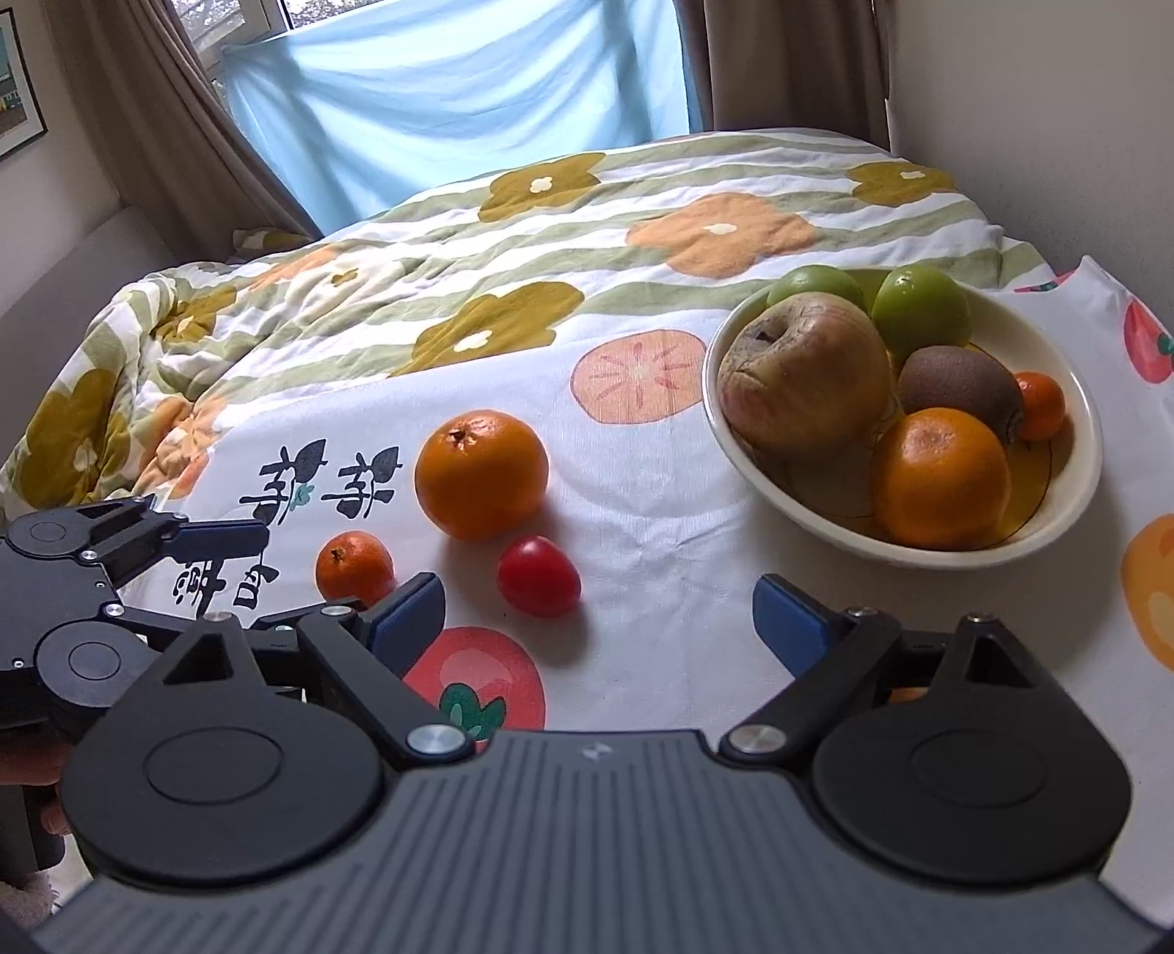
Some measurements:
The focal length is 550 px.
Operator: Suppose the robot spins its wrist half a turn around the camera's viewing axis. Would the pear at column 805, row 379 then appear left or right of the cherry tomato at column 536, row 574?
Robot: left
Operator: From the viewpoint of someone standing in front of the camera but facing toward the lens, on which side, left or right, does the cherry tomato at column 536, row 574 sit relative to the kiwi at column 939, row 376?
Robot: right
Operator: If someone claimed the pear is larger than the cherry tomato at column 536, row 574, would they be in error?
Robot: no
Operator: If a label said the pear is longer than the cherry tomato at column 536, row 574, would the label be inaccurate?
Robot: no
Operator: To push the pear off the farther of the photo's left and right edges, which side of it do I poke, left or right?
Robot: right
